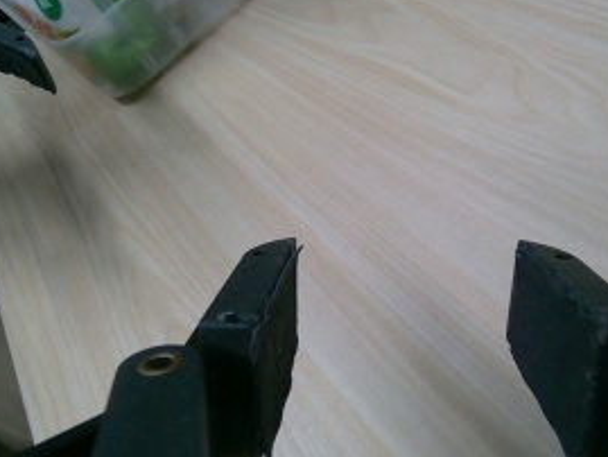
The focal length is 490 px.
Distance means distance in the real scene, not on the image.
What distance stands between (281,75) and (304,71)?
0.047ft

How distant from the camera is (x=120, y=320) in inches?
8.93

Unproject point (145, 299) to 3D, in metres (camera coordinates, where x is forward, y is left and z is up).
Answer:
(0.227, 0.070, -0.032)

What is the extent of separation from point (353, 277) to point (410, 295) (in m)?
0.024

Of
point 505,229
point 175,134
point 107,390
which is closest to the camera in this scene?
point 505,229

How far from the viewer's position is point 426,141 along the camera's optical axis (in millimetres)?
207

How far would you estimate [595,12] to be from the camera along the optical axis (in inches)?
8.08

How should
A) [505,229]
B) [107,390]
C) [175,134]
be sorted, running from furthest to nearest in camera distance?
[175,134], [107,390], [505,229]

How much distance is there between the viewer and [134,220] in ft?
0.862

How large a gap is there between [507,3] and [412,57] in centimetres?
5.3

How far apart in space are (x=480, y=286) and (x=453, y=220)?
2.9 centimetres

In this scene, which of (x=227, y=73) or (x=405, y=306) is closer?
(x=405, y=306)

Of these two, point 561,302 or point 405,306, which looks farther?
point 405,306

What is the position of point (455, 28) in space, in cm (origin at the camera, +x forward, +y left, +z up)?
(23.9, -7.5, 9.9)

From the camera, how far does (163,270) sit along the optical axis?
0.764 feet

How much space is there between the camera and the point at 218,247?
0.226m

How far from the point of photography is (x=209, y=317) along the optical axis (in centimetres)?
7.4

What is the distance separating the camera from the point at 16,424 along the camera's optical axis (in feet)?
1.174

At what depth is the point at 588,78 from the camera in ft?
0.615

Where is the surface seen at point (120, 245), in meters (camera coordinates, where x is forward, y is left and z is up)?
(0.256, 0.090, -0.009)

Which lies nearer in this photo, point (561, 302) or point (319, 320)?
point (561, 302)

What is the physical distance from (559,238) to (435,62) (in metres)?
0.114

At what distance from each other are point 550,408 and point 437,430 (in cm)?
7.0
